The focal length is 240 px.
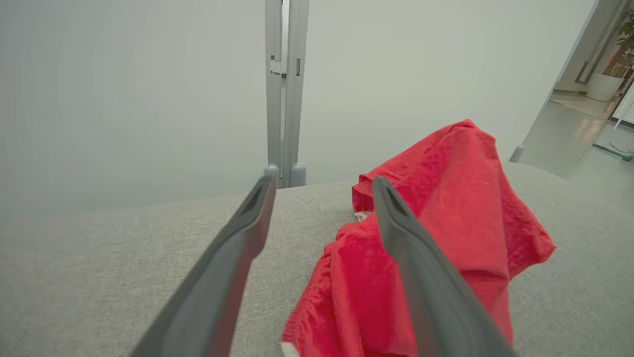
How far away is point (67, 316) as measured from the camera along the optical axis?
0.551 feet

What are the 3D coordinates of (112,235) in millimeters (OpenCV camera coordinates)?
(-211, 68, 243)

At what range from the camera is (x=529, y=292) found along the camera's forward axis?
22.3 centimetres

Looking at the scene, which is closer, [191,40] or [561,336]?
[561,336]

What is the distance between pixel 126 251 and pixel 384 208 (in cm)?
25.8

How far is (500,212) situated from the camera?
0.470 ft

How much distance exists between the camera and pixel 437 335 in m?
0.054

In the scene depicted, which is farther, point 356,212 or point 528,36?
point 528,36

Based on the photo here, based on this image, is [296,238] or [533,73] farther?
[533,73]

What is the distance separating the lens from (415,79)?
63.8 centimetres

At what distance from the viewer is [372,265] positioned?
0.167 metres

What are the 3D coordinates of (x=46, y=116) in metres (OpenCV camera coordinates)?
(-0.499, -0.100, 0.420)

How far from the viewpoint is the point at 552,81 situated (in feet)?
2.705

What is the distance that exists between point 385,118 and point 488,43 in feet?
1.173

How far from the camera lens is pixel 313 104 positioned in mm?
581

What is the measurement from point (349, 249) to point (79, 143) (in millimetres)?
582

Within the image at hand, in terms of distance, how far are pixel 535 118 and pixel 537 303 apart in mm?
994

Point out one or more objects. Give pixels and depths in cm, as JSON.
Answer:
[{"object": "grey upright post", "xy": [285, 98], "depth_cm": 55.7}]
